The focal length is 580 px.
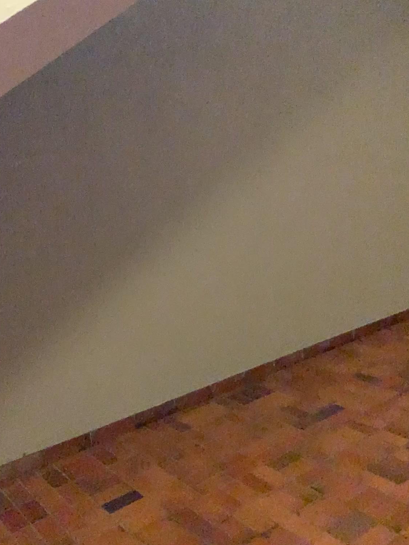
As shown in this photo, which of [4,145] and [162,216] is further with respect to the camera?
[162,216]

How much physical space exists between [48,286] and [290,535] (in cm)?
176

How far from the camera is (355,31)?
14.8 ft

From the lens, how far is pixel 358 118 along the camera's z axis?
463cm

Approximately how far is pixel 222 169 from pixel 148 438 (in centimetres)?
177

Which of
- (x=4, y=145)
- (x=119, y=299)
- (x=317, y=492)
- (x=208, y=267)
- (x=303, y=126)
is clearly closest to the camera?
(x=317, y=492)

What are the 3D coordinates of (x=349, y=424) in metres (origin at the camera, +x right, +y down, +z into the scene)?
(0.83, 0.87, 3.34)

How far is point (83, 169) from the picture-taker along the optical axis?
3245mm

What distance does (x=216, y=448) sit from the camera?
320 cm

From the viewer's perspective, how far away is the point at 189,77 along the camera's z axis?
3.62 meters

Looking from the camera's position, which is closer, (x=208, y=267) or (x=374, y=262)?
(x=208, y=267)

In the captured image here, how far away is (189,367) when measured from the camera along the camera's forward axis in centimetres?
387

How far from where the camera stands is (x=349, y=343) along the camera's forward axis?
4.68m

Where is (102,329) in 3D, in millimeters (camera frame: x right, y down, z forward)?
(-603, 340, 3429)

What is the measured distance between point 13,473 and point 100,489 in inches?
21.4

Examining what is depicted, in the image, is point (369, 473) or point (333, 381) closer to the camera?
point (369, 473)

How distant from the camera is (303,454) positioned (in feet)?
10.1

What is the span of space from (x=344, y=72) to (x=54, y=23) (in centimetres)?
347

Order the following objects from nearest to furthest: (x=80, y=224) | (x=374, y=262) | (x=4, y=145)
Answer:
(x=4, y=145) → (x=80, y=224) → (x=374, y=262)

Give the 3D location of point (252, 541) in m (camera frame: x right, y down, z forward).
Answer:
(0.20, 1.13, 2.42)

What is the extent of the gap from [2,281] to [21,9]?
1.95 meters

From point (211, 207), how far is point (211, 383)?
3.98 ft

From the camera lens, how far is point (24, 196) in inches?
120
